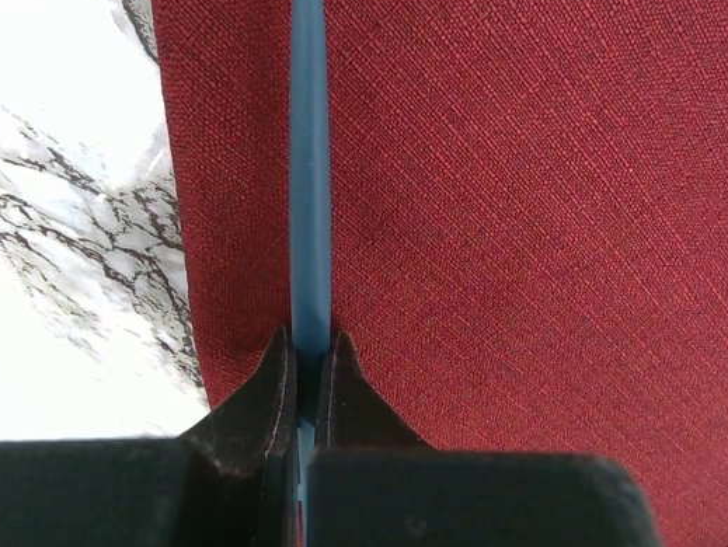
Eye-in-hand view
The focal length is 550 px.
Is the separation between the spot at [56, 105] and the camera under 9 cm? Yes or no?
no
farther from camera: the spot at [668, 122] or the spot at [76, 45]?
spot at [668, 122]
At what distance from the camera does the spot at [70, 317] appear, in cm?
13.7
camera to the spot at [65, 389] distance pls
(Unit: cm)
14.8
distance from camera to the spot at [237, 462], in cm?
6.7
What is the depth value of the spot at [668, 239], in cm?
15.6
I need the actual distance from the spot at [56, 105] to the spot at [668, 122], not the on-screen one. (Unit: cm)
14.2
